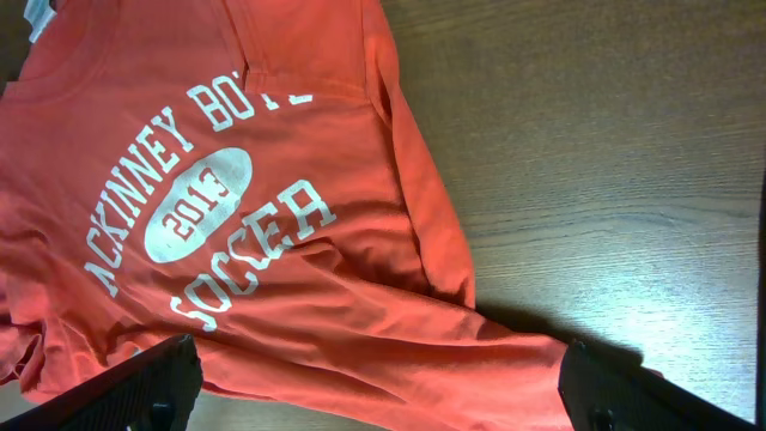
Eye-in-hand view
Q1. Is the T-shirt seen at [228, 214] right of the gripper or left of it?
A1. left

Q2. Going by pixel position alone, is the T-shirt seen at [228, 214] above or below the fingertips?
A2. above

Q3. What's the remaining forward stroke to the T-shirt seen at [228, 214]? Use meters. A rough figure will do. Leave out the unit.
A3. 0.25

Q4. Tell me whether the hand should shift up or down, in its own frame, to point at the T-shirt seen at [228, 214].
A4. down

